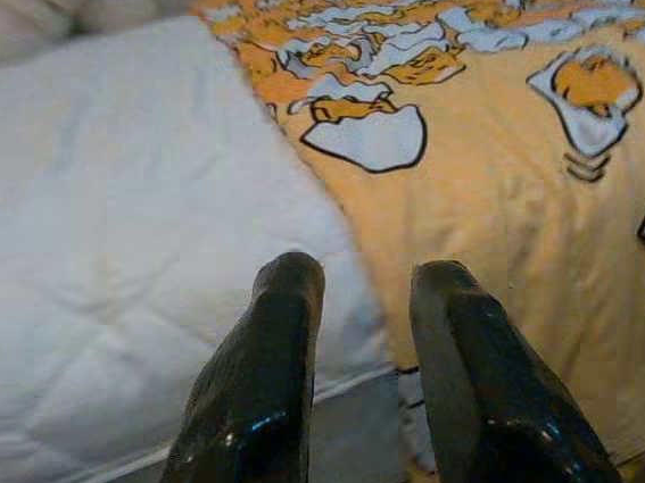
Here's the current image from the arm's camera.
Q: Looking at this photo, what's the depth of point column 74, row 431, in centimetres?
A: It's about 37.1 cm away.
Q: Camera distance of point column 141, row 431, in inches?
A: Looks like 15.0 in.
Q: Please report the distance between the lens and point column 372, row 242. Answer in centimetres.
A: 40.2 cm.
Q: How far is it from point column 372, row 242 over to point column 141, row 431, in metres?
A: Around 0.246 m, point to point.
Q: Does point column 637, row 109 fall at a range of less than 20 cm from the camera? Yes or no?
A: No.
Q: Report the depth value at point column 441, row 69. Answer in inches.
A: The camera is 24.3 in from point column 441, row 69.
